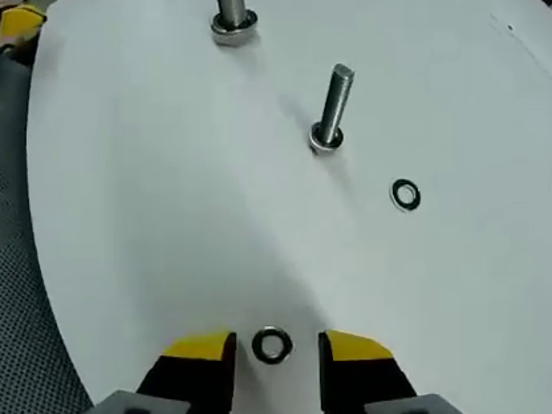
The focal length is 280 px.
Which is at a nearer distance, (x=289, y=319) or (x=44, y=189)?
(x=289, y=319)

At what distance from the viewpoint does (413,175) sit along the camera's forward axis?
158mm

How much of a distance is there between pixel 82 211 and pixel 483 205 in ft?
0.88

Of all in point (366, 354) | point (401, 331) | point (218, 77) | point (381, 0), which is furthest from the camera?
point (381, 0)

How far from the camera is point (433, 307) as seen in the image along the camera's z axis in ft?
0.44

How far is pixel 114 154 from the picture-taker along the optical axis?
0.16 m

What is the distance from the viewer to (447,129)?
0.17 meters

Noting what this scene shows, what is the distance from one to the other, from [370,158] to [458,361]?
13.8 centimetres

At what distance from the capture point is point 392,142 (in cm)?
16.5

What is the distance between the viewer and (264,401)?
0.12 meters

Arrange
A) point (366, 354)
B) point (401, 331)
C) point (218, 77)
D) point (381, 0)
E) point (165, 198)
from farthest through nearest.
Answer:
point (381, 0) > point (218, 77) > point (165, 198) > point (401, 331) > point (366, 354)

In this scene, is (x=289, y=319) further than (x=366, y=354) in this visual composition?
Yes

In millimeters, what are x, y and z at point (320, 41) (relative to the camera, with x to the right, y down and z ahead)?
(37, -132, 194)

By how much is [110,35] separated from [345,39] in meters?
0.23

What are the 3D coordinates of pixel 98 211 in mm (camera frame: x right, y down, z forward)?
(-111, 3, 151)

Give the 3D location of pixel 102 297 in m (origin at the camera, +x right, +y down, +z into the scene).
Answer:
(-0.100, 0.053, 0.134)

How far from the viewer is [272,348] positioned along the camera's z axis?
0.422 feet

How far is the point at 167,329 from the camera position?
131 mm

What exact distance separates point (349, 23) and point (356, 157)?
0.465 ft

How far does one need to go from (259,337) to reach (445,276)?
11.1 cm

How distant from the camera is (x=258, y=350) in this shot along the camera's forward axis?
0.13 metres

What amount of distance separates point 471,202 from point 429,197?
3.6 cm

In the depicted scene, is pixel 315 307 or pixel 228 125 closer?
pixel 315 307
